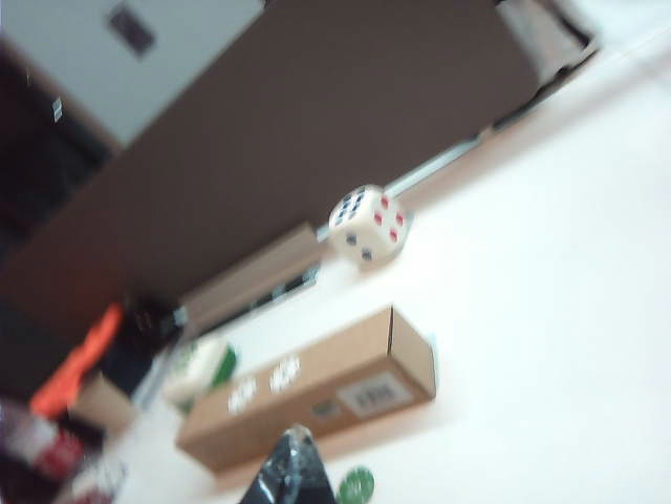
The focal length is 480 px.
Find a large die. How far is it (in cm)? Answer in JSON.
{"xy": [369, 225], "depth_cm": 62.1}
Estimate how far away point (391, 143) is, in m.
0.74
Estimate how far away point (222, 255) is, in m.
0.94
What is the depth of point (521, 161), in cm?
61.4
